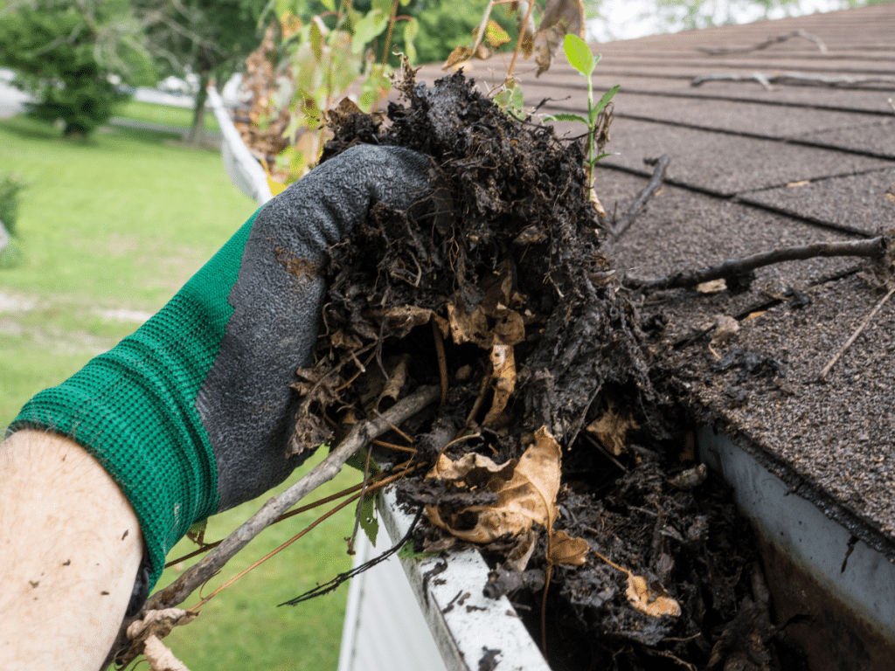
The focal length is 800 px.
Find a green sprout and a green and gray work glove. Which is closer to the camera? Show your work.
Green sprout: pixel (591, 121), depth ≈ 37.0 cm
Green and gray work glove: pixel (225, 356), depth ≈ 31.7 cm
Compare the depths: 31.7 < 37.0
Closer to the camera: green and gray work glove
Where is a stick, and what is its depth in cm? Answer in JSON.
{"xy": [290, 499], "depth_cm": 30.6}
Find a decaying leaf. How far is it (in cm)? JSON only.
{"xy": [510, 493], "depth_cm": 29.2}
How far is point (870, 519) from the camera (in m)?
0.257
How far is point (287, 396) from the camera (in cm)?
32.9
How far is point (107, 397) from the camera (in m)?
0.302
